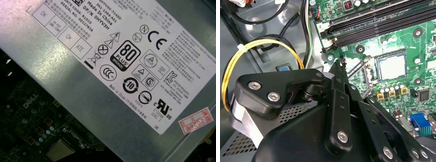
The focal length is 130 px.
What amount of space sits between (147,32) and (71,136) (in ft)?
0.60

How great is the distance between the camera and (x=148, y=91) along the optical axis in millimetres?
59

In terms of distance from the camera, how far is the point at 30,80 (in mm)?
195

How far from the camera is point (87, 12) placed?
5.8 centimetres

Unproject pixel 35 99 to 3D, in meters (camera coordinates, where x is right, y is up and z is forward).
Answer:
(-0.107, -0.024, 0.195)

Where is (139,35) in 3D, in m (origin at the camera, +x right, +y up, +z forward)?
(0.014, 0.021, 0.059)

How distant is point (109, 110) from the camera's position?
0.06 m

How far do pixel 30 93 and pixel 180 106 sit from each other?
0.654 ft

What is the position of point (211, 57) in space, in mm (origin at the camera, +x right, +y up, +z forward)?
(47, 12, 60)

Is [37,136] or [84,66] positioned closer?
[84,66]

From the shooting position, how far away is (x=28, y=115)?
0.638 ft

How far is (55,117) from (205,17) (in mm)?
199

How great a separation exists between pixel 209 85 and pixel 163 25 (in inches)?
1.35

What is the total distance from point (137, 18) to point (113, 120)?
4.6 centimetres

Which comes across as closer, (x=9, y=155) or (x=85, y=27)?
(x=85, y=27)

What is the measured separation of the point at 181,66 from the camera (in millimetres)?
60

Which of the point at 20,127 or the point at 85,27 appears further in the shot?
the point at 20,127

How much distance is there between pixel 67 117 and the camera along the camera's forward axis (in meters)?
0.20

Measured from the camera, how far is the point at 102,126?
0.190ft

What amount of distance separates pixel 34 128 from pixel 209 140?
0.22 meters

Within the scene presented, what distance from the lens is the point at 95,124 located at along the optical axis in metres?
0.06
